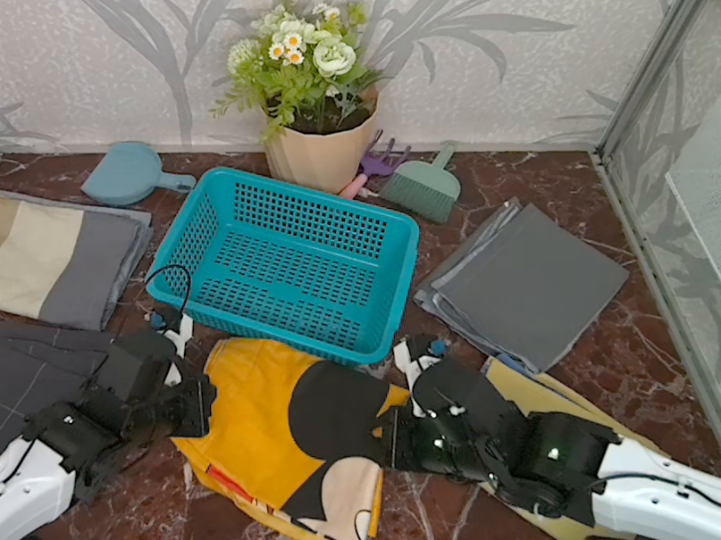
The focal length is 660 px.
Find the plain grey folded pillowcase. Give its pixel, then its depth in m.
(518, 267), 1.086 m
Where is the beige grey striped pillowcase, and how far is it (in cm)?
(48, 260), 106.3 cm
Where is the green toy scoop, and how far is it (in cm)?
(427, 187), 117.1 cm
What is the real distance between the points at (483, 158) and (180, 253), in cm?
60.8
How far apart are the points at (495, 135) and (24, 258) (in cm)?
88.1
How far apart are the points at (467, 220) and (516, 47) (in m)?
0.304
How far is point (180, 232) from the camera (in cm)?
99.8
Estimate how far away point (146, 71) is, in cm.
115.1
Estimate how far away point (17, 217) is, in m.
1.096
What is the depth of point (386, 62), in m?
1.142
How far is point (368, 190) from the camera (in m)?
1.171
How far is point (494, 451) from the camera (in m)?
0.587
